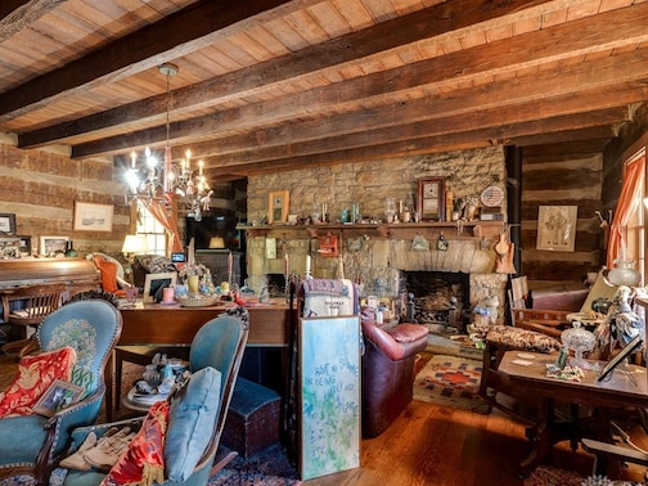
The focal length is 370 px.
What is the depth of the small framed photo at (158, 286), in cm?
281.8
